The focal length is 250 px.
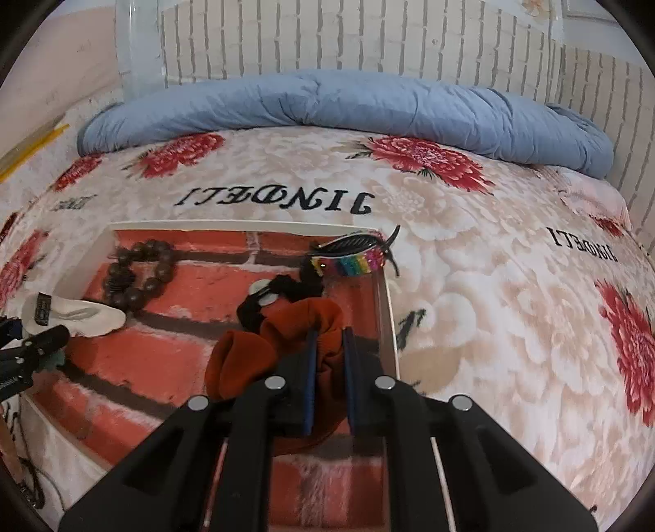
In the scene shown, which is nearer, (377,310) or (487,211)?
(377,310)

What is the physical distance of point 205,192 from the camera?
33.4cm

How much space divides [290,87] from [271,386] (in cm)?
67.4

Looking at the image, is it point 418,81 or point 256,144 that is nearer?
point 256,144

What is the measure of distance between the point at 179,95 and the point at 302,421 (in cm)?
90.7

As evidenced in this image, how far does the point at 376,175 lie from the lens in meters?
0.367

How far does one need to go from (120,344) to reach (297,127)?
1.955 ft

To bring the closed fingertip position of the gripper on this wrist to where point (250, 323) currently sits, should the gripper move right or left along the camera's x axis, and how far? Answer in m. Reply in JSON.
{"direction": "left", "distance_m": 0.060}

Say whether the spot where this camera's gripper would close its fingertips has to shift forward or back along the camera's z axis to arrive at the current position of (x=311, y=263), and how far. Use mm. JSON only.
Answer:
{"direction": "forward", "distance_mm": 83}

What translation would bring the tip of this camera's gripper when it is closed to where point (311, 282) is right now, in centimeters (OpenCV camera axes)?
(-1.5, -2.5, 8.1)

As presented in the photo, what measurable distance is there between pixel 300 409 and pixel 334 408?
0.036 meters

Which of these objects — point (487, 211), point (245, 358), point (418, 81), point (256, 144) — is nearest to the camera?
point (245, 358)

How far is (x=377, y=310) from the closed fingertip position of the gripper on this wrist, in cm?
7.9

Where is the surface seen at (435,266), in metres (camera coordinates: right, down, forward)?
(0.109, -0.002, 0.241)

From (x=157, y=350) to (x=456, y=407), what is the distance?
20.8 cm

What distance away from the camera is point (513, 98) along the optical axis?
1.529ft

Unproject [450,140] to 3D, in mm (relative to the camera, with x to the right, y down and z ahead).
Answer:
(305, -320, 522)

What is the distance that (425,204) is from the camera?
0.314 metres

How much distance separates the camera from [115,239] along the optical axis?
0.236m

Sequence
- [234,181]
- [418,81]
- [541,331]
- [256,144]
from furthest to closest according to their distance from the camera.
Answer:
[418,81] → [256,144] → [234,181] → [541,331]

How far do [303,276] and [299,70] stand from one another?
2.346 feet

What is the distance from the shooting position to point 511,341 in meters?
0.175

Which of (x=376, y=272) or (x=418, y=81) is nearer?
(x=376, y=272)

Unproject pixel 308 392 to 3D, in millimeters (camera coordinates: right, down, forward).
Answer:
(-6, 39, 72)

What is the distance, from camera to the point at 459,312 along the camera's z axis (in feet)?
0.661

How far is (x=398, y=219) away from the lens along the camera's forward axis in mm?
296

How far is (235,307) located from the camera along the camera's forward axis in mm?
200
